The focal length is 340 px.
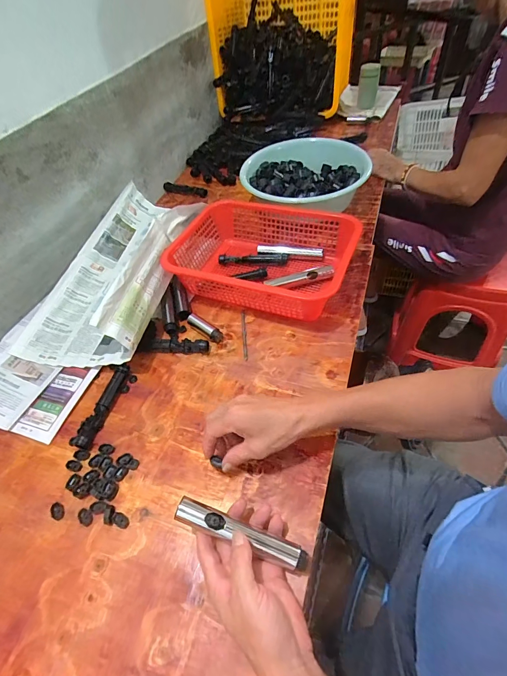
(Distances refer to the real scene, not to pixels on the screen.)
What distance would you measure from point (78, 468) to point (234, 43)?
128.3 cm

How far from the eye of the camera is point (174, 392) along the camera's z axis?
55.1 cm

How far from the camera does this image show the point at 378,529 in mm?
527

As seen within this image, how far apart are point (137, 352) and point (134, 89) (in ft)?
2.18

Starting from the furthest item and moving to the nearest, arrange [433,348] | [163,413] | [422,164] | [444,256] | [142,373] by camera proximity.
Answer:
1. [433,348]
2. [422,164]
3. [444,256]
4. [142,373]
5. [163,413]

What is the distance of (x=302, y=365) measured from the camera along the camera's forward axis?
55.8 cm

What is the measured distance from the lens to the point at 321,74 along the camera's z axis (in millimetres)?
1051

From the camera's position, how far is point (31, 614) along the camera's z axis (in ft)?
1.26

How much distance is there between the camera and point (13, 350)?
59.9 cm

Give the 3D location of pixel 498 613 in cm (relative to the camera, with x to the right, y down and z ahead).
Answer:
(17.7, 19.8, 24.5)

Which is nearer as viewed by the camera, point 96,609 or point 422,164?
point 96,609

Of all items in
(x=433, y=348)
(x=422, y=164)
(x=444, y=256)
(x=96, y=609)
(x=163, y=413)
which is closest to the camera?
(x=96, y=609)

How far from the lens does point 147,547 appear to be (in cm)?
41.3

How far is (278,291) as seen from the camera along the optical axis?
54.4 cm

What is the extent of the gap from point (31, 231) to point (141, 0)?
38.70 inches

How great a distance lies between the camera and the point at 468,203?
755 millimetres

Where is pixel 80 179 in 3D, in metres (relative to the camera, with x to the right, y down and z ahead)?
(-0.363, -0.333, 0.714)

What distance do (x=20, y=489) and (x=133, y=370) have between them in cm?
22.6

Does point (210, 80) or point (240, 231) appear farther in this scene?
point (210, 80)

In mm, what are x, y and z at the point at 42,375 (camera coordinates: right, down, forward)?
(-364, 64, 588)

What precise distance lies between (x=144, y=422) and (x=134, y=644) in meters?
0.26

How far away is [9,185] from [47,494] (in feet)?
1.67

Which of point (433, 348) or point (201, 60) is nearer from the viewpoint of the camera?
point (201, 60)
